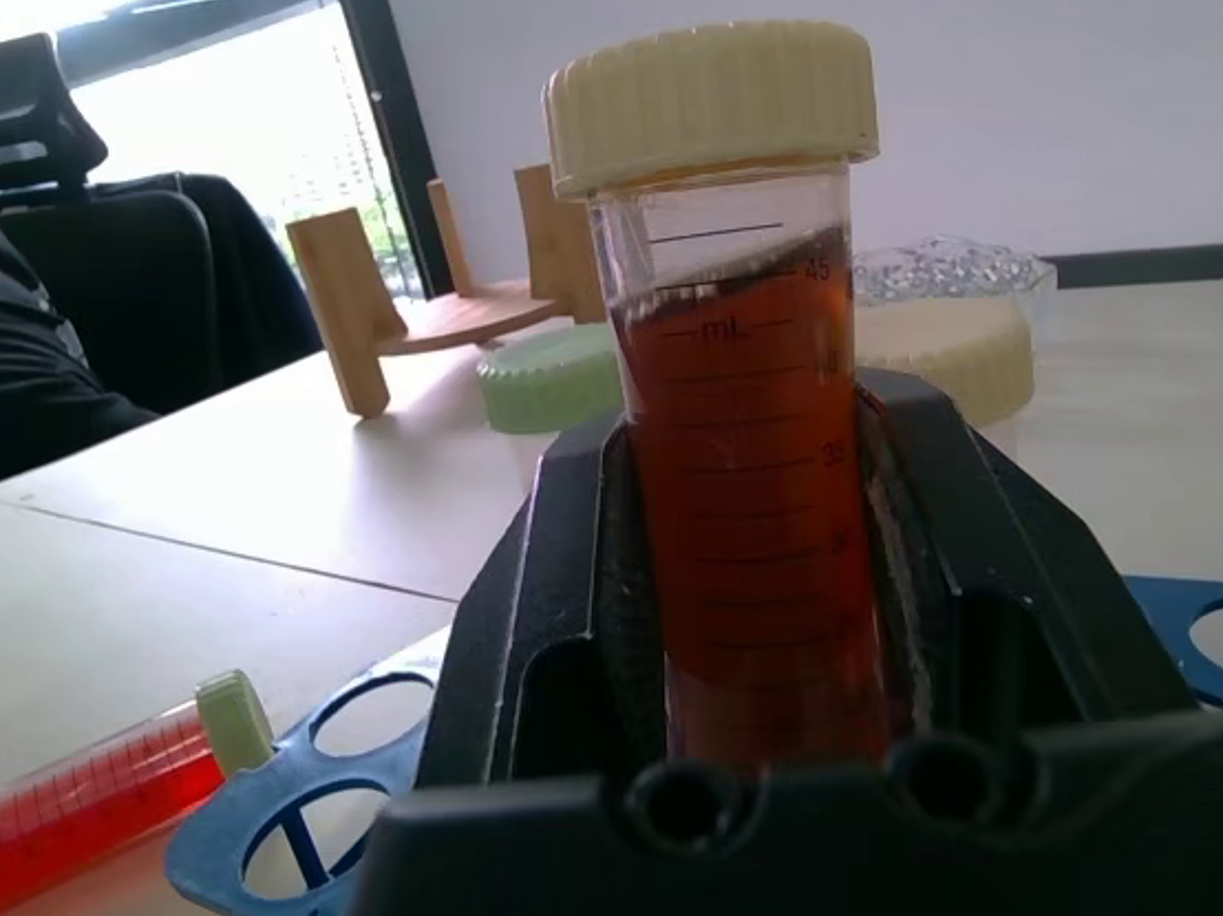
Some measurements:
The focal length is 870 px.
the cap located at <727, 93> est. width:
1 cm.
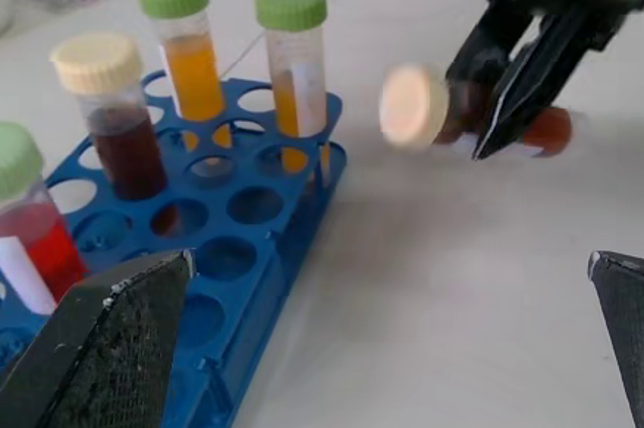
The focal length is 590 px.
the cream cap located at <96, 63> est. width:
3 cm.
